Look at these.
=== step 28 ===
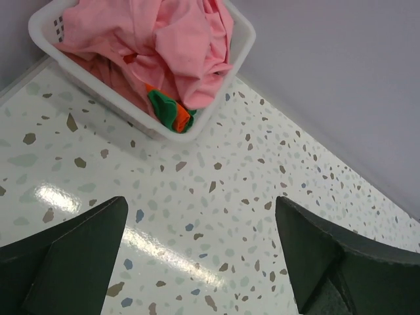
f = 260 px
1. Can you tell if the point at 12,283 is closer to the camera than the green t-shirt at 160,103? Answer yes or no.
Yes.
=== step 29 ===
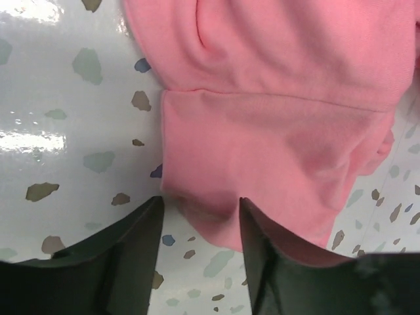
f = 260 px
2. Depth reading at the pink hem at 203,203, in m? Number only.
0.152
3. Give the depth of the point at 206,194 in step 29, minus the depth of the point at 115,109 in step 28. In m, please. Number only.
-0.285
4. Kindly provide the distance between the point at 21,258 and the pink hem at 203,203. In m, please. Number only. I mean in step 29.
0.101
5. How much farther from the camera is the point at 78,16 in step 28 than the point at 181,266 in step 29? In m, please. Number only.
0.174
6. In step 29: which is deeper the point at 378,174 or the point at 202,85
point at 378,174
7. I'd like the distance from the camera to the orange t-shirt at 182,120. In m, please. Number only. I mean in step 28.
0.363
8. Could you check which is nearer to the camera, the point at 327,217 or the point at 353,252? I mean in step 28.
point at 353,252
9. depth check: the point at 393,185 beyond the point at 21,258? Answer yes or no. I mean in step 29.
Yes.
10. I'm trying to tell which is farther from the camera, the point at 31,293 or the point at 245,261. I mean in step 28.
point at 245,261
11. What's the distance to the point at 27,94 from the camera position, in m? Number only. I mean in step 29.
0.110
